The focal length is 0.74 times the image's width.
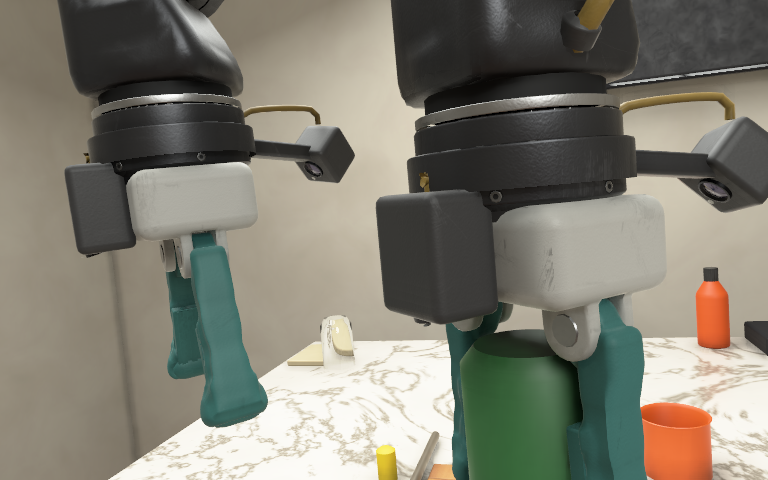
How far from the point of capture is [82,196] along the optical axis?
0.734 feet

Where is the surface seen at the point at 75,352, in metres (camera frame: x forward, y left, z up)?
(2.468, 1.335, -0.487)

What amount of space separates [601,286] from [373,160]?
7.161ft

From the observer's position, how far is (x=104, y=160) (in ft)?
0.743

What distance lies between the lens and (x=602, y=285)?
0.150 metres

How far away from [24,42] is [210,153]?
8.597ft

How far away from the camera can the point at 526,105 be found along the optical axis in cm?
15.0

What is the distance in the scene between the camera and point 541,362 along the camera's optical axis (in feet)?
0.554

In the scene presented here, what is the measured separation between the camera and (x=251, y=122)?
243.9 centimetres

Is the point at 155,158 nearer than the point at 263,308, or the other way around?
the point at 155,158

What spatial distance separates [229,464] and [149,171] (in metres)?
0.965

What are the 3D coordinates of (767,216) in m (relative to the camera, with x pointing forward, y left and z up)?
(1.938, -1.303, 0.080)

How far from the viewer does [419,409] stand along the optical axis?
4.086ft

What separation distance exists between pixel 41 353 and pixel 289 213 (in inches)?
45.00

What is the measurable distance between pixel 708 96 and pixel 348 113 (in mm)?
2184

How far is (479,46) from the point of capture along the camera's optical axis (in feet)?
0.480

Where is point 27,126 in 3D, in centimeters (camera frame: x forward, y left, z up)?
(230.7, 144.2, 45.9)

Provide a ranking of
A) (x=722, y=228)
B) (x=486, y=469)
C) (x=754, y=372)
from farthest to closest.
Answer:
(x=722, y=228), (x=754, y=372), (x=486, y=469)

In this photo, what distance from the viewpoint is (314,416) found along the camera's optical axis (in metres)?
1.257

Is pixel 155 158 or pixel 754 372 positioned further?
pixel 754 372

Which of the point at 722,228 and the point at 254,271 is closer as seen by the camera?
the point at 722,228

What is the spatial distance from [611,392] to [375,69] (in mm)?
2236

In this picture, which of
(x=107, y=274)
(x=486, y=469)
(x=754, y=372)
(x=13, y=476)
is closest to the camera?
(x=486, y=469)
